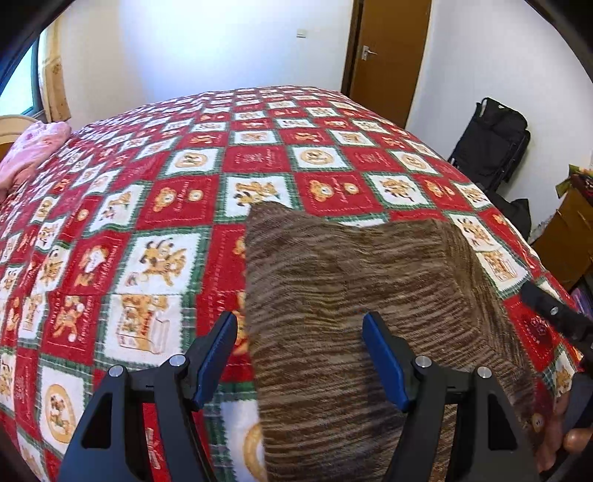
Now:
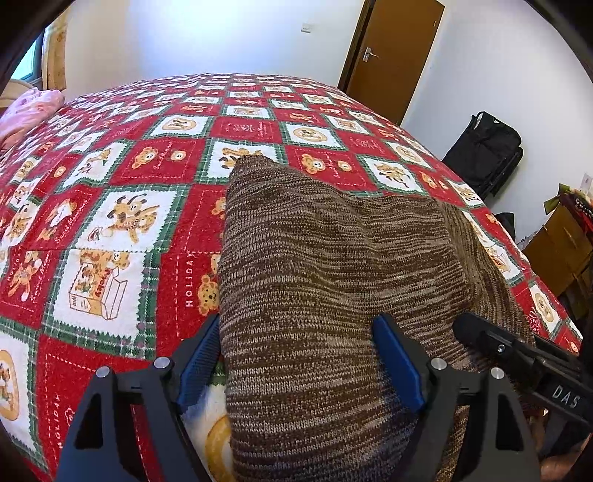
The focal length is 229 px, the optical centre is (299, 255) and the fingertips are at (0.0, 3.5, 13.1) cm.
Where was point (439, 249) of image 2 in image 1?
[436, 269]
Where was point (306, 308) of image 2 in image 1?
[311, 336]
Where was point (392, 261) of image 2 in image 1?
[394, 283]
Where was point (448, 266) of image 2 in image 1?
[446, 283]
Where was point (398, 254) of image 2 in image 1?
[399, 277]
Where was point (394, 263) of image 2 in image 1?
[396, 284]
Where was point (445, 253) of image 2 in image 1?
[442, 272]
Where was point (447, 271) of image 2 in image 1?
[446, 287]
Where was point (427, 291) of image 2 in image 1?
[427, 307]
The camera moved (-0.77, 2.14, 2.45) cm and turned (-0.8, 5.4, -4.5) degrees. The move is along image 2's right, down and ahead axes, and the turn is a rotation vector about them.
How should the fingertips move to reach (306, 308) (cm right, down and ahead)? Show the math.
Match in image 1: (311, 336)
Lens distortion: too large to triangulate
Depth ≈ 9.2 cm
Right of the camera = (x − centre x) × depth ÷ focal length = (306 − 299) × 9.2 ÷ 229 = 0.3 cm
Down from the camera = (y − centre y) × depth ÷ focal length = (308 − 255) × 9.2 ÷ 229 = 2.1 cm
From the fingertips = (right, down, depth) − fingertips = (0.3, 2.1, 9.2) − (0.0, 3.5, 13.1) = (0.3, -1.4, -3.9) cm
Is that point where the fingertips would close? no
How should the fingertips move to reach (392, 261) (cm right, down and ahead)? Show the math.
Match in image 1: (394, 283)
Lens distortion: too large to triangulate
Depth ≈ 14.6 cm
Right of the camera ≈ 6.3 cm
Down from the camera ≈ 0.4 cm
From the fingertips = (right, down, depth) − fingertips = (6.3, 0.4, 14.6) − (0.0, 3.5, 13.1) = (6.3, -3.1, 1.5) cm
Is that point where the fingertips would close? no
